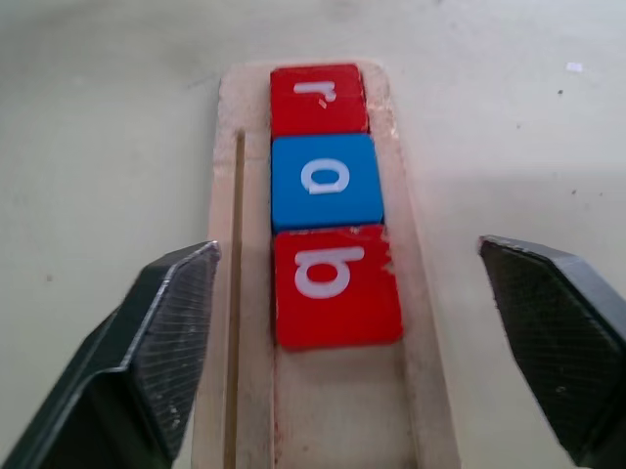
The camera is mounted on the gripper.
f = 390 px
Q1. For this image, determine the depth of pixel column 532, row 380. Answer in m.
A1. 0.08 metres

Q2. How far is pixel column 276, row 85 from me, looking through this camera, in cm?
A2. 13 centimetres

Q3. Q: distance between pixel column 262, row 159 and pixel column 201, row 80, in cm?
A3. 5 centimetres

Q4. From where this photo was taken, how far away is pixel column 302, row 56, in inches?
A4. 6 inches

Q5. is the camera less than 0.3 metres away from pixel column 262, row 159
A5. Yes

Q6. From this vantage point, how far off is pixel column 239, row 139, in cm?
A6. 13 centimetres

